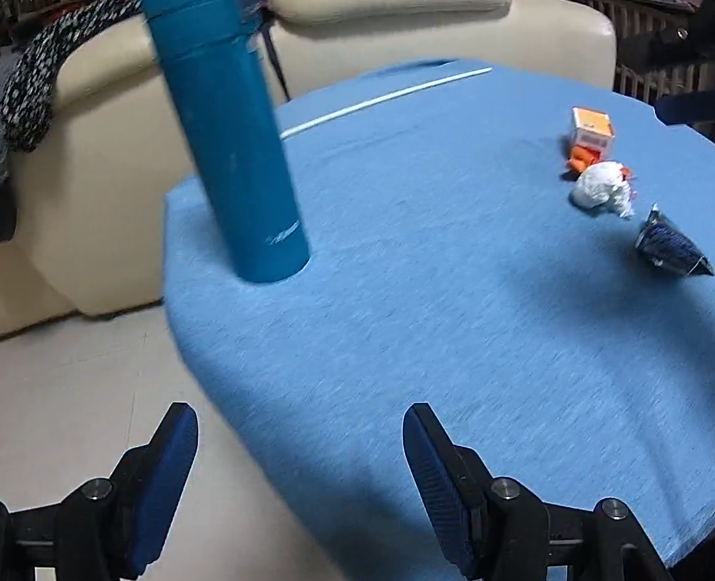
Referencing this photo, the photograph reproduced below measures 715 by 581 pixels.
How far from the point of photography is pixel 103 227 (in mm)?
834

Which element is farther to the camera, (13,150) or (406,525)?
(13,150)

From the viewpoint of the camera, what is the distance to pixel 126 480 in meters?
0.07

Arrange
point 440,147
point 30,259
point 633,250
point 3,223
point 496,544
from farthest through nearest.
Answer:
point 30,259 → point 3,223 → point 440,147 → point 633,250 → point 496,544

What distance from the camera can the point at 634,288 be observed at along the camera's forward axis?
0.831ft

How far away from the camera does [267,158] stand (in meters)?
0.24

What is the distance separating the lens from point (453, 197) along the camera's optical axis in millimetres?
359

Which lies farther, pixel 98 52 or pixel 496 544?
pixel 98 52

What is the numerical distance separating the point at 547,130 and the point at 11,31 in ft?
13.06

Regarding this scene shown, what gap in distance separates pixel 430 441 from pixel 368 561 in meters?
0.12

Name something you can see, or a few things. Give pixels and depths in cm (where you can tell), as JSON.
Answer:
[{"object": "dark blue foil packet", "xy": [670, 245]}, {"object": "white crumpled paper ball", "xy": [603, 188], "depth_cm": 29.7}, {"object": "tall teal insulated bottle", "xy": [226, 120], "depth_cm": 21.3}, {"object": "blue cloth", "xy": [430, 317], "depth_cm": 25.5}]

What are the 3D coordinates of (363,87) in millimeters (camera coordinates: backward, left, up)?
(-664, -21, 368)

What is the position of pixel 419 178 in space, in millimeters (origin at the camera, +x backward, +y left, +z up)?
(-391, -64, 112)

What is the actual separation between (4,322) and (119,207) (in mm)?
776

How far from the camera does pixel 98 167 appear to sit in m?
0.72

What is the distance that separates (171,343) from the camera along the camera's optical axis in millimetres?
1066

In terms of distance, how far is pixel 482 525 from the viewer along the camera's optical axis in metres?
0.07

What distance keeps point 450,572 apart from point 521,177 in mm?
359
